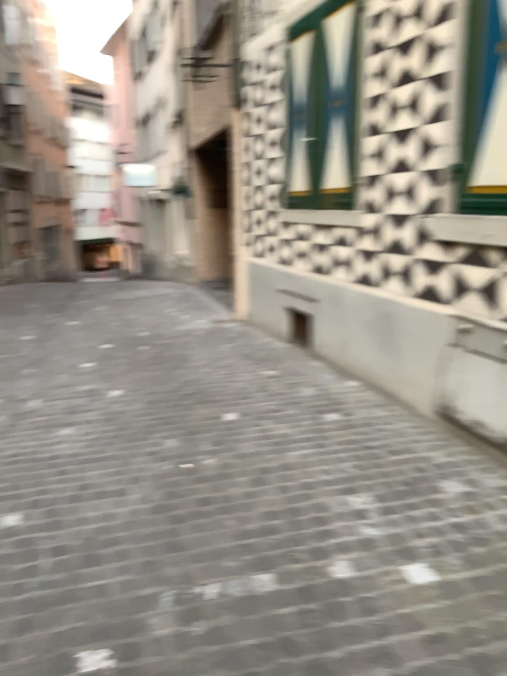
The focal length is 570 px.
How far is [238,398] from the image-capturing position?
418 centimetres

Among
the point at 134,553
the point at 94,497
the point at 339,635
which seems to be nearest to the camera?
the point at 339,635

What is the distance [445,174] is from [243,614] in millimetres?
2607

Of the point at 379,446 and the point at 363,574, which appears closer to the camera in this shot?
the point at 363,574

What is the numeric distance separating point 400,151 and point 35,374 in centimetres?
339

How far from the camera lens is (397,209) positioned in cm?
385

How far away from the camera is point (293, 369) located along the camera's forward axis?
4895 mm

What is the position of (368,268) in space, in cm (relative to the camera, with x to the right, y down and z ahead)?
(86, -52, 430)

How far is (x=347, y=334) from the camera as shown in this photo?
15.6 ft

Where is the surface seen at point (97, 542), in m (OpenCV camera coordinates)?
(-0.66, 0.86, 2.43)

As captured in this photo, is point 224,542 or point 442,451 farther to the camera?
point 442,451

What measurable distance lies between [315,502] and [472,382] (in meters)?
1.19

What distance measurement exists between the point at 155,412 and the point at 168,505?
4.25ft

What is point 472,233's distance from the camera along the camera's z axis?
312cm

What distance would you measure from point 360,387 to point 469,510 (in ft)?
6.09

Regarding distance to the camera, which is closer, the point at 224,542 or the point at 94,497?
the point at 224,542

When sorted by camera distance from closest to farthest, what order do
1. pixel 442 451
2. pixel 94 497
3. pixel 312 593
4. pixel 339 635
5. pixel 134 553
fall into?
pixel 339 635, pixel 312 593, pixel 134 553, pixel 94 497, pixel 442 451

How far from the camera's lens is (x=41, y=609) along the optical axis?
2061 mm

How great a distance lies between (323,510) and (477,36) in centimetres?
252

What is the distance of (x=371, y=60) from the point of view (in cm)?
407

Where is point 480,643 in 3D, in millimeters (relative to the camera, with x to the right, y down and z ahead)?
(729, 983, 1849)

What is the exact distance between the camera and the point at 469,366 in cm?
324

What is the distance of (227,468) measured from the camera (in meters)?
3.08
